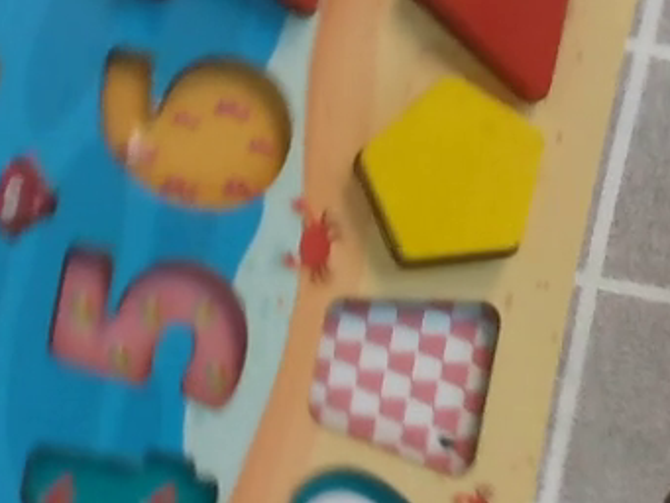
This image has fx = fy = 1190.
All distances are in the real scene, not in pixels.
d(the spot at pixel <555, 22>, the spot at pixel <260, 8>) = 58 millimeters
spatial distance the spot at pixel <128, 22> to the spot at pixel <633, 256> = 112 millimeters
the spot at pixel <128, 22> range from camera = 244 millimeters
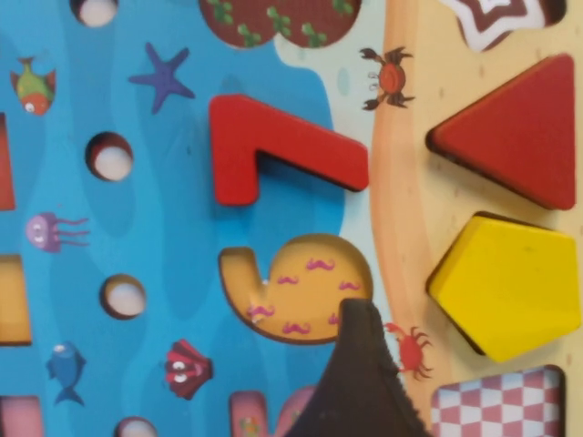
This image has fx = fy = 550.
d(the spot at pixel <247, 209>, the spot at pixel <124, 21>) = 57 millimeters
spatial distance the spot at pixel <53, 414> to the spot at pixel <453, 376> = 110 millimeters
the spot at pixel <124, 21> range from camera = 143 millimeters
